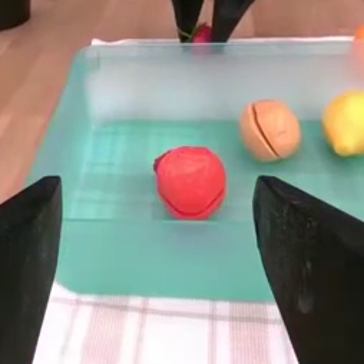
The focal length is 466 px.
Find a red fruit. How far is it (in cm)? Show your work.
Position in the image: (189, 181)
Opposite edges: (157, 183), (225, 183)
Apparent size = 225 − 157 = 68 px
Physical size ≈ 4.1 cm
Distance from the camera = focal length × physical size / apparent size = 466 × 4.1 / 68 = 28.1 cm
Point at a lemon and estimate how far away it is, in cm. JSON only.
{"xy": [357, 123], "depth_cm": 31.5}
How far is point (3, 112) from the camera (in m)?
0.43
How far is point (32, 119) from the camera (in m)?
0.42
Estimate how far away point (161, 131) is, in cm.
38.4
